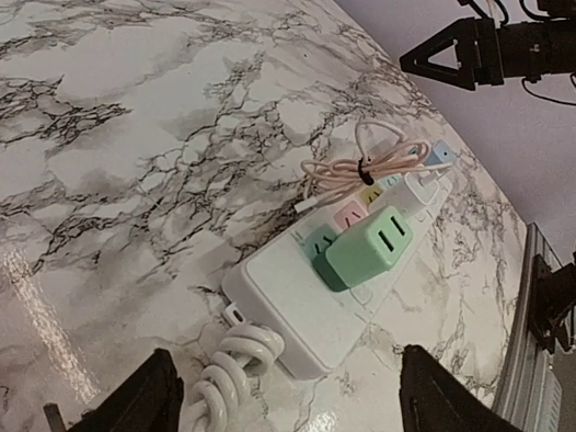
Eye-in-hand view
* **the green adapter lateral offset from jaws:** right: 4 centimetres
* **remaining fingertip advance to the green adapter:** 9 centimetres
* **depth of the white power strip located at <275, 288>:** 19 centimetres
